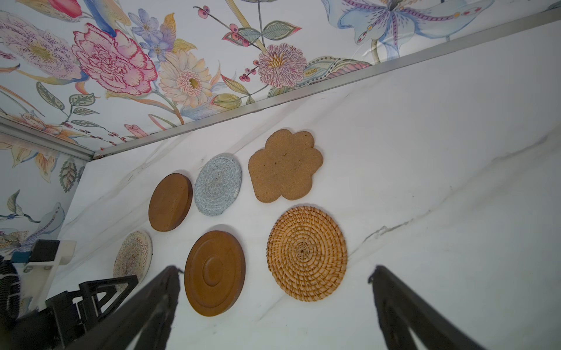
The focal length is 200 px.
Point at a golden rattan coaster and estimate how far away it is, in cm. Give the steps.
Location: (306, 247)
Edges: (267, 253), (346, 253)
Apparent size = 346 − 267 = 79 px
Real size ≈ 10.5 cm
Depth = focal length × real size / apparent size = 200 × 10.5 / 79 = 26.6 cm
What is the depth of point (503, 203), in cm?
19.7
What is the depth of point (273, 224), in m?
0.29
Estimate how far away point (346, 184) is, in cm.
26.7
